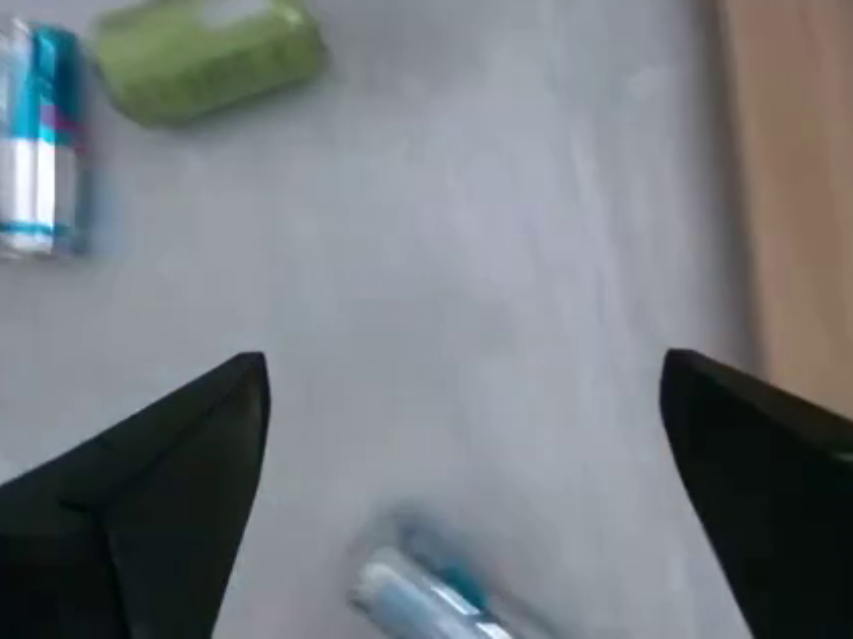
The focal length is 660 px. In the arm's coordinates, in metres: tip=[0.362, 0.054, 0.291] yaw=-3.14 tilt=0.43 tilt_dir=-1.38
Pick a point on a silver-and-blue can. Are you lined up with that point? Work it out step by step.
Silver-and-blue can: pixel (35, 166)
Going straight down, the gripper lands at: (471, 338)
Error right in the image ≈ -0.246 m
Error up in the image ≈ 0.096 m
Image right, in the arm's axes = (cos(yaw), sin(yaw)) = (cos(-3.14), sin(-3.14)) = (-1.000, -0.002)
Image up, in the arm's axes = (-sin(yaw), cos(yaw)) = (0.002, -1.000)
Move = error right × image right + error up × image up = -0.246 × (-1.000, -0.002) + 0.096 × (0.002, -1.000) = (0.246, -0.096) m
Goal = tip + move = (0.362, 0.054) + (0.246, -0.096) = (0.608, -0.042) m
Distance to move = √(0.246² + (-0.096)²) = 0.264 m
Lined up (within 0.02 m)? 0.264 ≥ 0.02, so no
